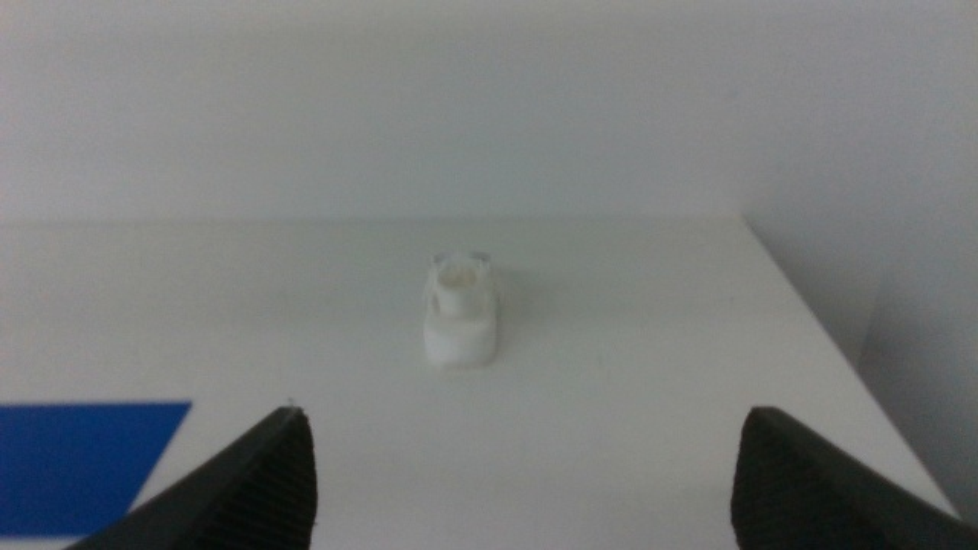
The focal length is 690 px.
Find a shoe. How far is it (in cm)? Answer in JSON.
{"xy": [460, 315], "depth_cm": 43.7}
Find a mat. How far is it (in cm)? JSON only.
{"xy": [77, 460], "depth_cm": 36.8}
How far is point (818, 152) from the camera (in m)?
0.620
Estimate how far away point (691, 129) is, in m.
0.612
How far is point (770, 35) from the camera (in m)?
0.575
